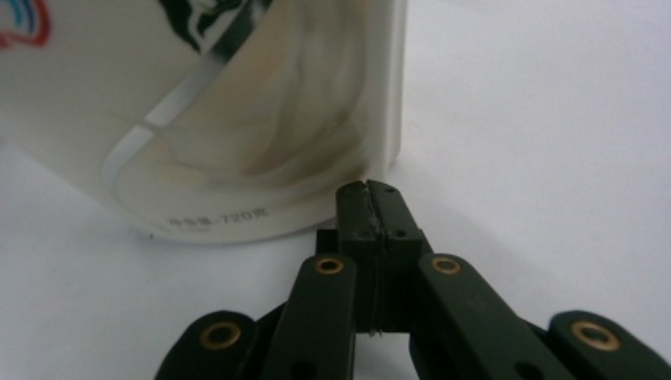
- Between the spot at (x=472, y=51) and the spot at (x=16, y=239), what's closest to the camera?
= spot at (x=16, y=239)
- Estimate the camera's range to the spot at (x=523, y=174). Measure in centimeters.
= 12.6
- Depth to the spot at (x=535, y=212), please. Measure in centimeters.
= 11.9
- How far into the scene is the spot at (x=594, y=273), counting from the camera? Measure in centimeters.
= 10.9
